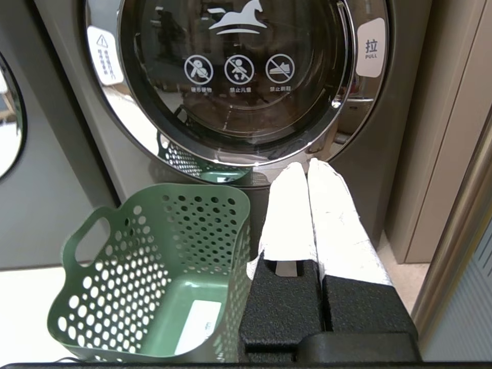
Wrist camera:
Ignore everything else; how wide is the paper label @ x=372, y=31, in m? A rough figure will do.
0.05 m.
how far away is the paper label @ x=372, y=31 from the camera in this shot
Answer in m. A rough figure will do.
0.57 m.
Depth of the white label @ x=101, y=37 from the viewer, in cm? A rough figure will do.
57 cm.
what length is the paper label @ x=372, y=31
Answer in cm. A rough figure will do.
9 cm.
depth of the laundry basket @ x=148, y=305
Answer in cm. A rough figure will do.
79 cm.
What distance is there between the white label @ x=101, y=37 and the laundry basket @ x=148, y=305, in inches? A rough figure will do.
23 in.
